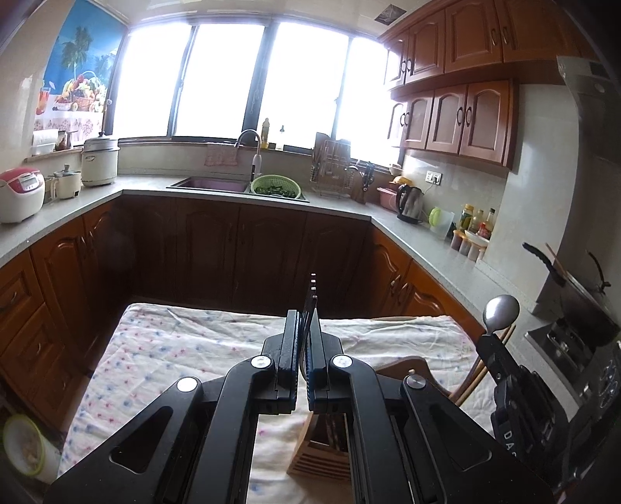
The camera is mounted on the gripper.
the flowered cloth @ (163, 349) vs the spot at pixel (413, 348) nearer = flowered cloth @ (163, 349)
the spot at pixel (152, 328) distance from viewpoint (mm) = 366
the spot at pixel (340, 310) compared to the spot at pixel (437, 135), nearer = spot at pixel (437, 135)
the spot at pixel (118, 290) z-depth (mm) = 1140
estimated depth of the spot at pixel (424, 256) (mm) = 839
camera depth of the spot at pixel (264, 202) (mm) = 1190
